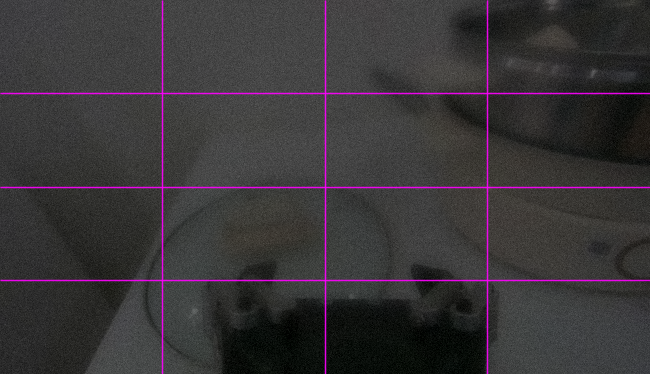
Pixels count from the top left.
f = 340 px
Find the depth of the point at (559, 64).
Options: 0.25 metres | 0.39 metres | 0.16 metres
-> 0.25 metres
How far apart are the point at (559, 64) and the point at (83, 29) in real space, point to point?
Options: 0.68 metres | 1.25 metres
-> 0.68 metres
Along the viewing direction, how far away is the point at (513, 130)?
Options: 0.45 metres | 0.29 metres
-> 0.29 metres
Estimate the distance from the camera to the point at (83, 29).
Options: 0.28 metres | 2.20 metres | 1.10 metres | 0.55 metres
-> 0.55 metres
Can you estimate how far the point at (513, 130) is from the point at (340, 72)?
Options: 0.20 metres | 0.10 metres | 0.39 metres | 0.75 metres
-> 0.39 metres
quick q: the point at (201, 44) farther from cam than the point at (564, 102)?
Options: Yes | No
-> Yes
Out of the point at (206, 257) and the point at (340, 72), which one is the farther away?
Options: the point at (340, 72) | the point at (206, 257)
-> the point at (340, 72)
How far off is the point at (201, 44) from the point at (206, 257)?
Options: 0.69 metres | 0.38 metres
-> 0.38 metres
